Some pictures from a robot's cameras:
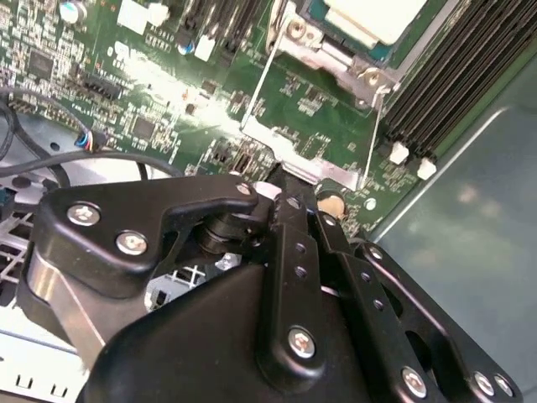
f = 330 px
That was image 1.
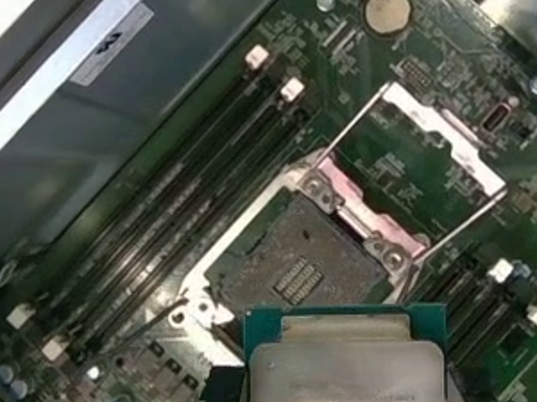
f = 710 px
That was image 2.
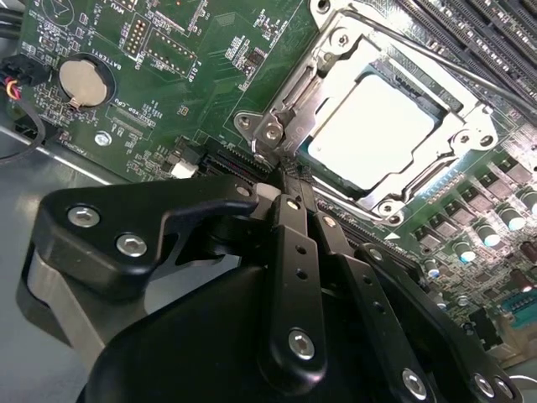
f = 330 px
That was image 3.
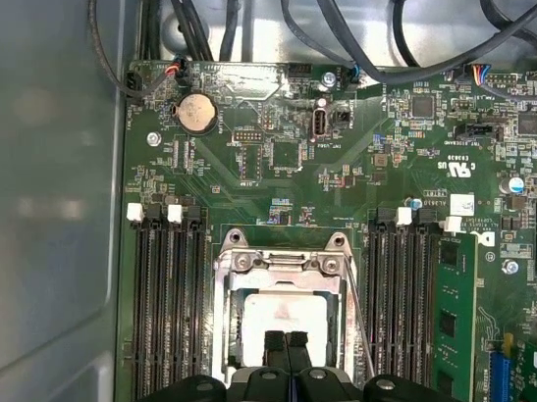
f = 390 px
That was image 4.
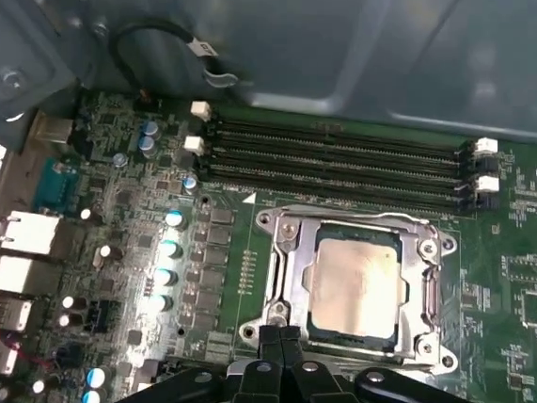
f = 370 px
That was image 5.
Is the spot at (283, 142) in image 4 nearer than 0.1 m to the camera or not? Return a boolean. False
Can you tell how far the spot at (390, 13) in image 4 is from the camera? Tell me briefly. Roughly 0.226 m from the viewpoint.
